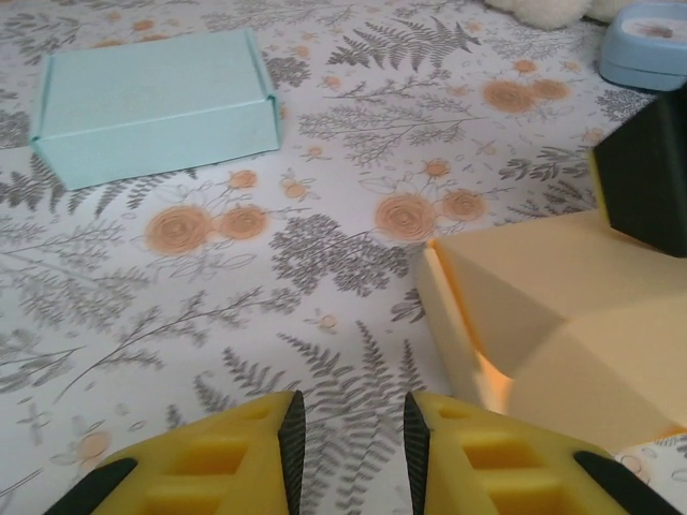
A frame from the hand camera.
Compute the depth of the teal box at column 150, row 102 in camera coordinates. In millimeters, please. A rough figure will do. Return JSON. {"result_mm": 275}
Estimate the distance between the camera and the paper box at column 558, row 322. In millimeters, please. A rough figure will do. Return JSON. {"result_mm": 127}
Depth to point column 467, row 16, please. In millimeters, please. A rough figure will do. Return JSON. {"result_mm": 444}
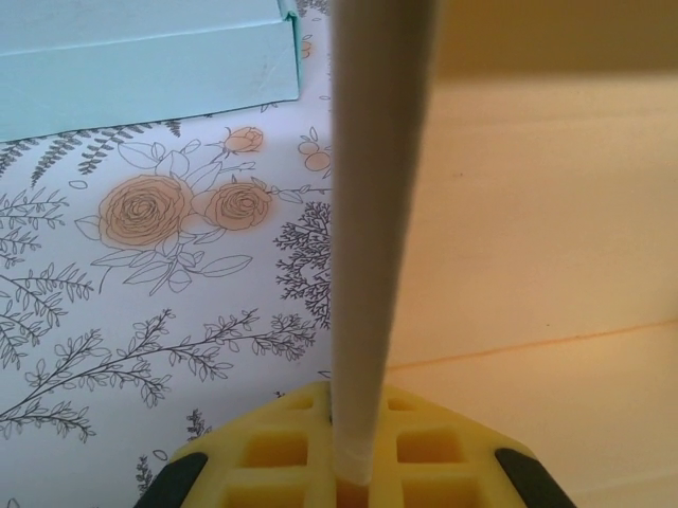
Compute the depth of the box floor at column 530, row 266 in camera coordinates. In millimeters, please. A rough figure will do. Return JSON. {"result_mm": 110}
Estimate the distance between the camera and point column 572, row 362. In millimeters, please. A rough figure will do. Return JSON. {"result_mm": 126}
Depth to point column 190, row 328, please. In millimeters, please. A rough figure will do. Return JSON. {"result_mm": 153}
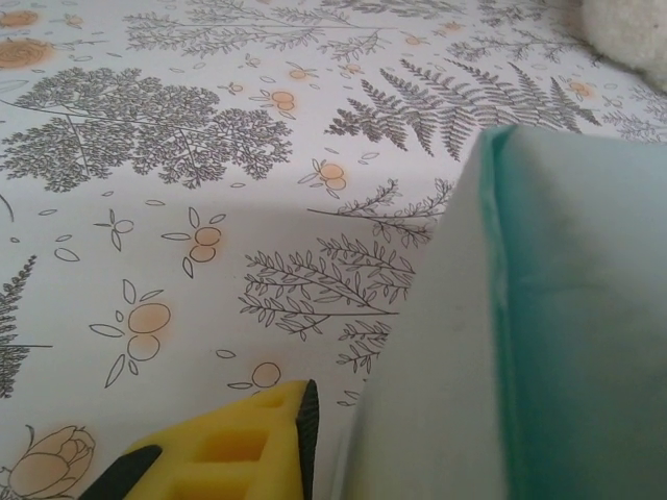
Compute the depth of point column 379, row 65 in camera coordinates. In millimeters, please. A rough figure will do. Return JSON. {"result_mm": 241}
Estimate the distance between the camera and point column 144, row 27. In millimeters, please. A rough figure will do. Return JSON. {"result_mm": 241}
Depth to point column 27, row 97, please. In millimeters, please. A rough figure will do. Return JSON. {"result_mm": 191}
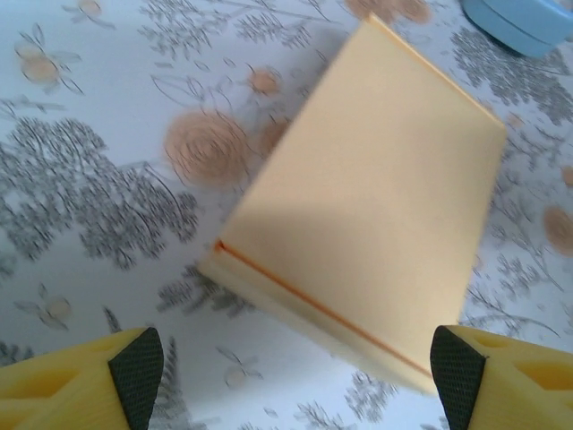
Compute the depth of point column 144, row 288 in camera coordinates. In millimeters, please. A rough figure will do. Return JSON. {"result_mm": 142}
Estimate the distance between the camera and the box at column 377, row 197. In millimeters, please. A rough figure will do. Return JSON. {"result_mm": 147}
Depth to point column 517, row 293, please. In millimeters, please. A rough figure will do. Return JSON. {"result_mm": 222}
